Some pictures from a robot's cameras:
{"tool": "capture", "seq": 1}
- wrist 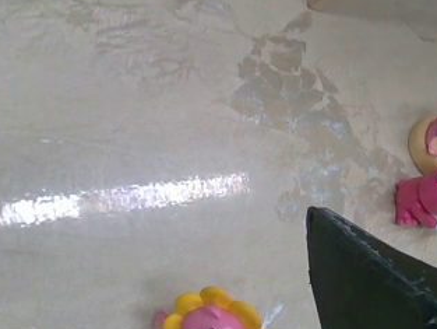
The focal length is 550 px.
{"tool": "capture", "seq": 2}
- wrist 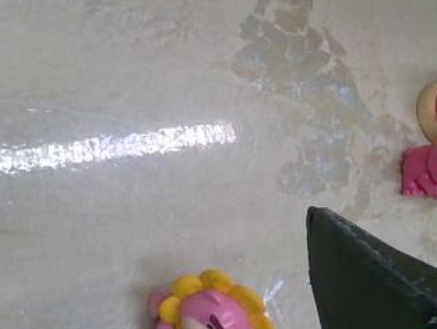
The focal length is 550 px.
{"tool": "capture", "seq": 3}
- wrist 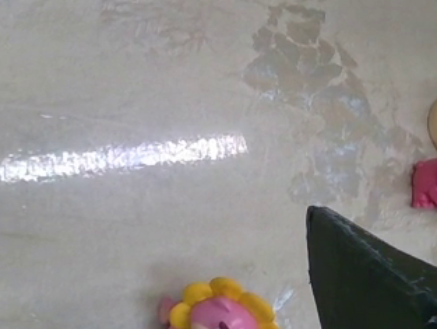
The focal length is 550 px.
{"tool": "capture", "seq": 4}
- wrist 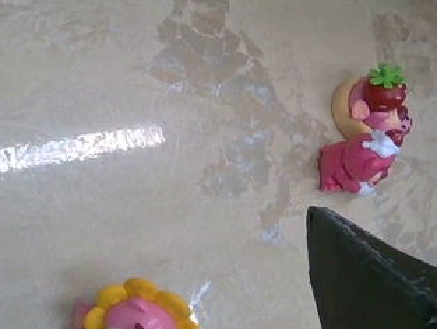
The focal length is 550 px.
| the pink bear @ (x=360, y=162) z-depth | 0.388 m |
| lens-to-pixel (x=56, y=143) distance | 0.311 m |
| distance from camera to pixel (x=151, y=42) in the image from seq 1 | 0.376 m |
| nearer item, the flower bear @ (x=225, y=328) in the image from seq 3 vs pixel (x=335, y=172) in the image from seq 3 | The flower bear @ (x=225, y=328) in the image from seq 3 |
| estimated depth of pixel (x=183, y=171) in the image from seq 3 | 0.338 m |
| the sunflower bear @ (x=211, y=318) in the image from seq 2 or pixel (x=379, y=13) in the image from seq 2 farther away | Pixel (x=379, y=13) in the image from seq 2 |
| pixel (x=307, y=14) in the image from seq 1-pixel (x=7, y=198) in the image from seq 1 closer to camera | Pixel (x=7, y=198) in the image from seq 1 |
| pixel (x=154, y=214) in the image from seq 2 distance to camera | 0.324 m |
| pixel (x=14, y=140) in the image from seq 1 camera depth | 0.322 m |
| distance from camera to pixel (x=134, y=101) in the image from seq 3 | 0.331 m |
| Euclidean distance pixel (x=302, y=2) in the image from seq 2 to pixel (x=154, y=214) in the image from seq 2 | 0.191 m |
